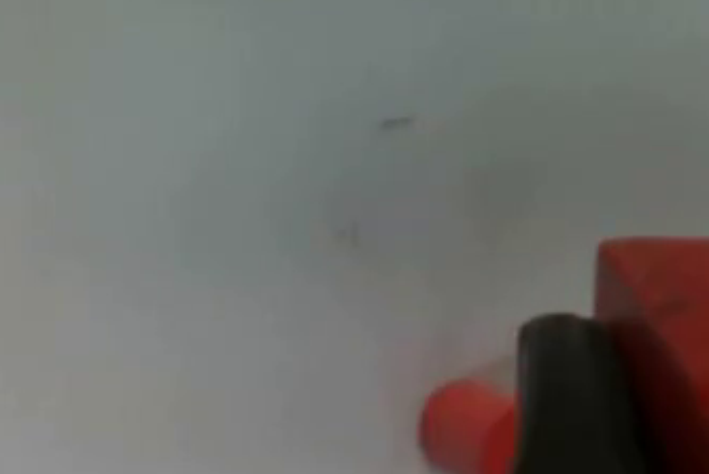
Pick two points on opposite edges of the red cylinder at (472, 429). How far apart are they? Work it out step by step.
Real size ≈ 2.6 cm
Edges: (451, 472), (492, 390)
Size in the image = sqrt((492 - 451)^2 + (472 - 390)^2) = 92 px
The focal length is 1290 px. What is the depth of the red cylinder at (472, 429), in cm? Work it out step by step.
Depth = focal length * real size / size in the image = 1290 * 2.6 / 92 = 36.5 cm
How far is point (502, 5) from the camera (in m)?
0.43
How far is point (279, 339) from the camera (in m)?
0.40
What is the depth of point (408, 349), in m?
0.41
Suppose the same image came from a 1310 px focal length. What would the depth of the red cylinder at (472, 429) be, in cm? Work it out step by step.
Depth = focal length * real size / size in the image = 1310 * 2.6 / 92 = 37.0 cm
